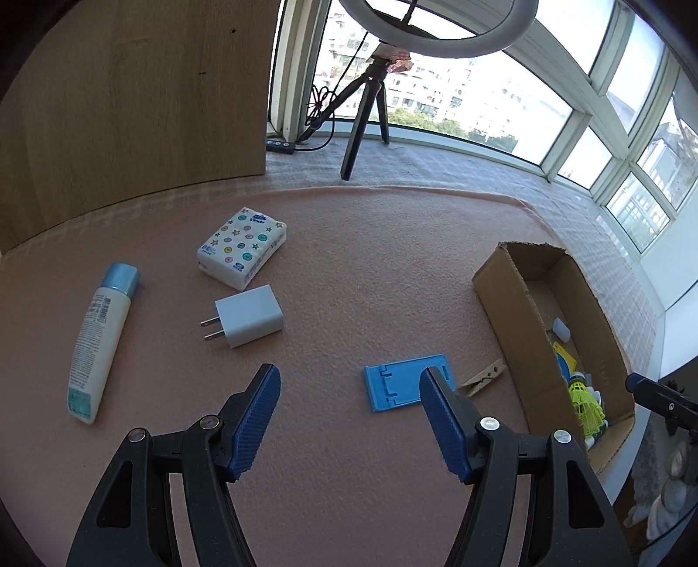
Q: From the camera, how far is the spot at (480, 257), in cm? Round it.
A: 32 centimeters
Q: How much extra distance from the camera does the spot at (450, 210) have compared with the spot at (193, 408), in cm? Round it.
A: 21 centimeters
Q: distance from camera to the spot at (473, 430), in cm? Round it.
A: 7 centimeters
